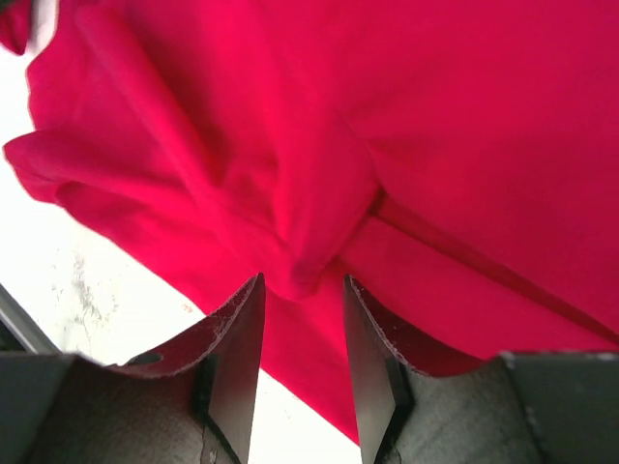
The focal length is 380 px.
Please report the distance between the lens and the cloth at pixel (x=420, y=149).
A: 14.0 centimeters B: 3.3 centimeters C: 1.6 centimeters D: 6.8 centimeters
A
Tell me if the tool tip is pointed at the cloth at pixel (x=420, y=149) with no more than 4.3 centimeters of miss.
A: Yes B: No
B
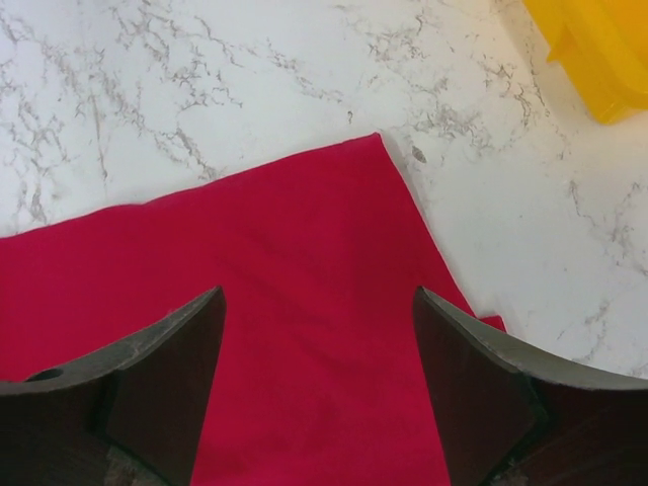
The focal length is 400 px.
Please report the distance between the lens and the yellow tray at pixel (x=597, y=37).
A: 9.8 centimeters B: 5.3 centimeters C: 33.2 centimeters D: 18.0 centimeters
D
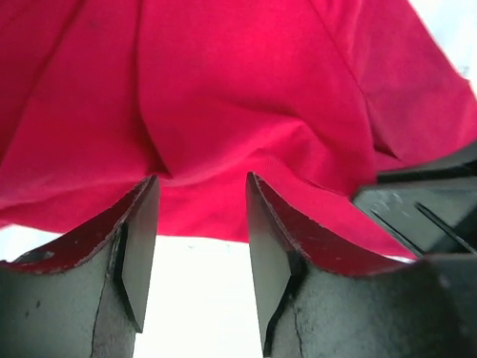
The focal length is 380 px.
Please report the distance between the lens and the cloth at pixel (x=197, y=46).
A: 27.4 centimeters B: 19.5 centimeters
B
